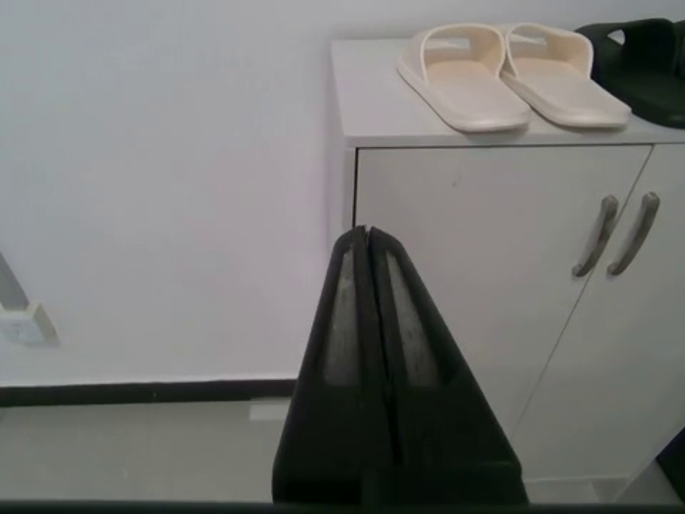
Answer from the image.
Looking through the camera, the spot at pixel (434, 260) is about forty-nine centimetres away.
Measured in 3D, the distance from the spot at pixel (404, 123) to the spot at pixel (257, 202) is forty-one centimetres.
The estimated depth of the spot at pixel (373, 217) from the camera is forty-four centimetres.
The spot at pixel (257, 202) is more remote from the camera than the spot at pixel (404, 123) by thirty-five centimetres.
